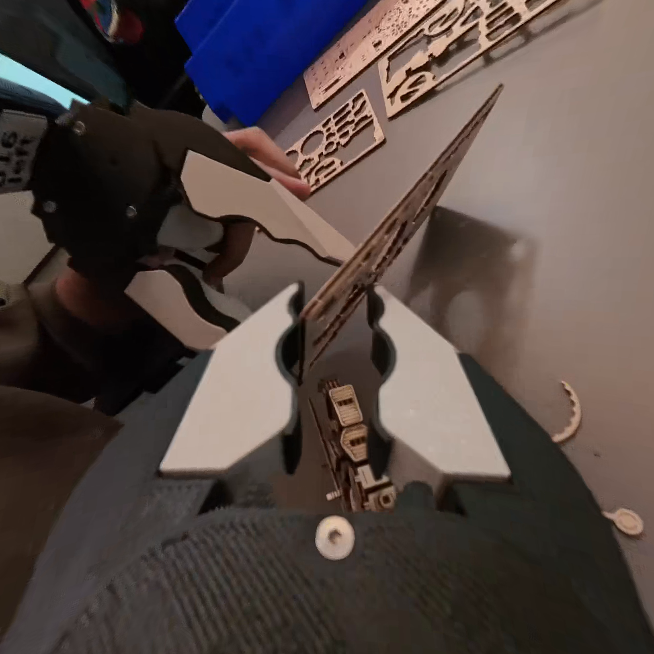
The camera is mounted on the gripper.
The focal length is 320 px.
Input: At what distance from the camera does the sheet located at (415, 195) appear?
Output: 0.137 metres.
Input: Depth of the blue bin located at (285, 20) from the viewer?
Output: 0.369 metres.
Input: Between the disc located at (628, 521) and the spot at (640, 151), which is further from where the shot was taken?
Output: The spot at (640, 151).
